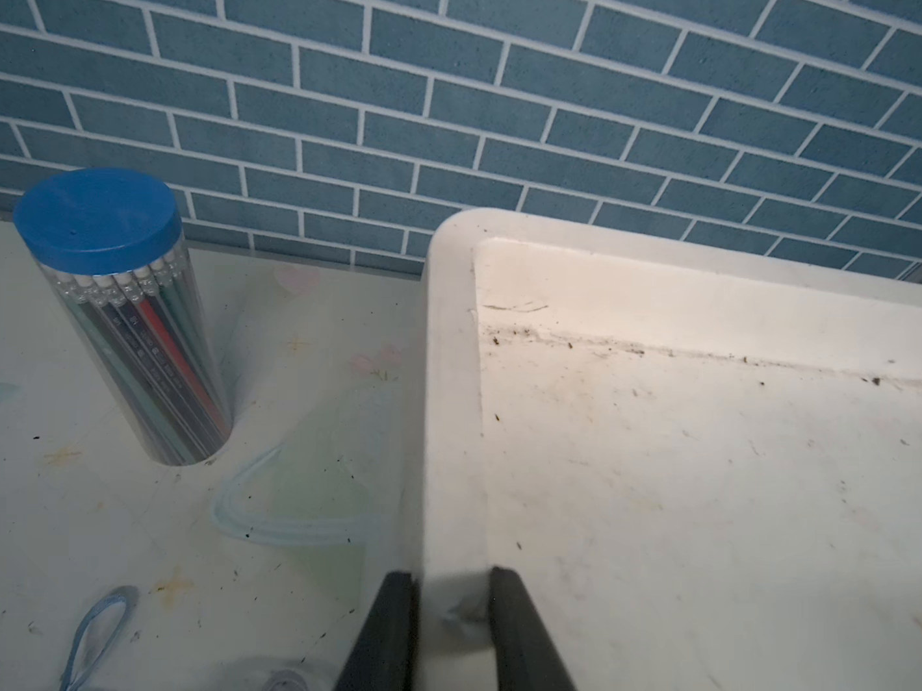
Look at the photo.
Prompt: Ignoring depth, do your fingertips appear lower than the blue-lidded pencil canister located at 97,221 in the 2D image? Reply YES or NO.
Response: YES

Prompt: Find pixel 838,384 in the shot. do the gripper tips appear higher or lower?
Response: lower

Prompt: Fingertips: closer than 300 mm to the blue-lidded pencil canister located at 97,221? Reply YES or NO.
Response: YES

